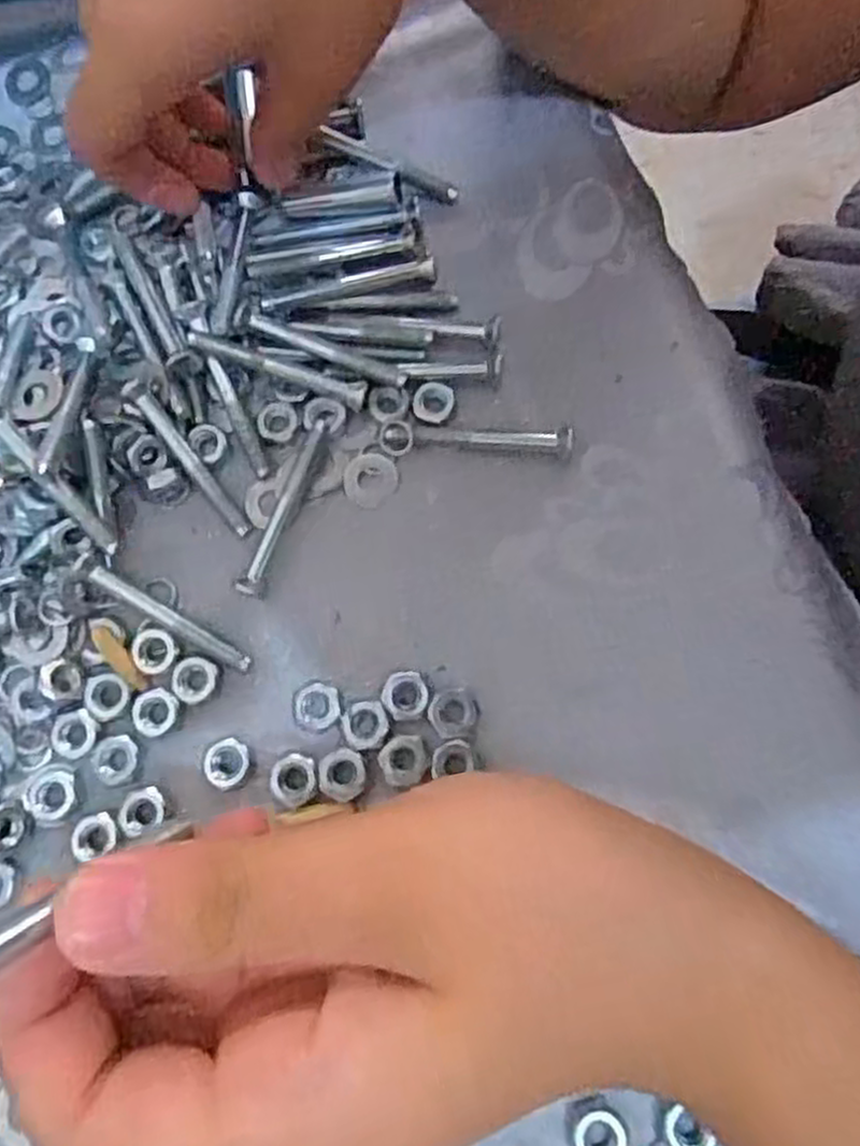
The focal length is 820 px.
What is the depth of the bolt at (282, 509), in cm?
24.6
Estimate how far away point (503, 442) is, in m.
0.249
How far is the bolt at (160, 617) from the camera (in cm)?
23.5
